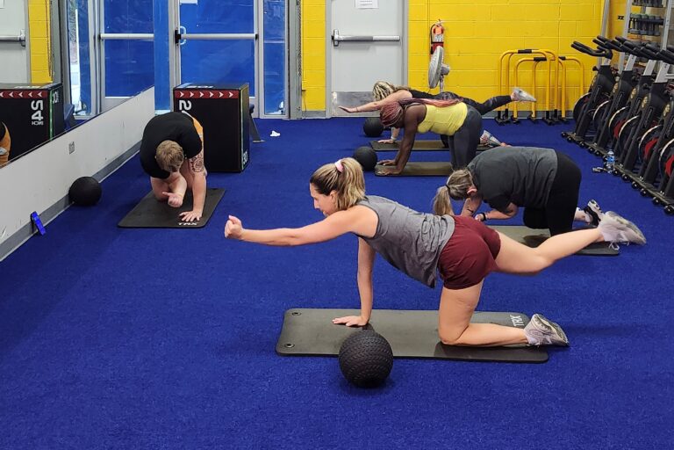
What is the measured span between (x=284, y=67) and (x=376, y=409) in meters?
8.24

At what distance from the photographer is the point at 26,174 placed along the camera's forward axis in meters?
5.98

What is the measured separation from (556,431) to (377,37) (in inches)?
331

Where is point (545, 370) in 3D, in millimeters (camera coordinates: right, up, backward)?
(962, -671, -3961)

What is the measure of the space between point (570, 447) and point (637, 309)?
167 cm

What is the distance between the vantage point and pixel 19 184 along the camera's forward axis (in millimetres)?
5840

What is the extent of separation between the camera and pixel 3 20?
21.1 ft

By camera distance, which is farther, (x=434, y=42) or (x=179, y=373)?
(x=434, y=42)

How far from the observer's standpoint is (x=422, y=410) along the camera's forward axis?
3.58 metres

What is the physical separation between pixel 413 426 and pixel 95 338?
1771 millimetres

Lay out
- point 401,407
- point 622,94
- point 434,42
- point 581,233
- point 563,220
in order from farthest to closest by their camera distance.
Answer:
1. point 434,42
2. point 622,94
3. point 563,220
4. point 581,233
5. point 401,407

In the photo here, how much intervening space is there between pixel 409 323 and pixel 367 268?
443 millimetres

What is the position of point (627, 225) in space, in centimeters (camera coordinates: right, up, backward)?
(157, 0, -462)

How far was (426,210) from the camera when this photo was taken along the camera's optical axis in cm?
680

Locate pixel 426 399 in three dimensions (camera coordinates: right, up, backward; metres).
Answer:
(0.38, -0.75, -3.68)

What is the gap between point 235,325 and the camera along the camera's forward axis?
4.50 meters

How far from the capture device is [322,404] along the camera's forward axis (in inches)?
143

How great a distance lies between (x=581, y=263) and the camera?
555 centimetres

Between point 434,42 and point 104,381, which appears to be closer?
point 104,381

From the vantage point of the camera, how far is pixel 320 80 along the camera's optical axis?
11.2 meters

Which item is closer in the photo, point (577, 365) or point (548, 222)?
point (577, 365)

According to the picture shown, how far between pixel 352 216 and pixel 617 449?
1.45m

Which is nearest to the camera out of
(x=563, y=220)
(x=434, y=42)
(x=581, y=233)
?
(x=581, y=233)
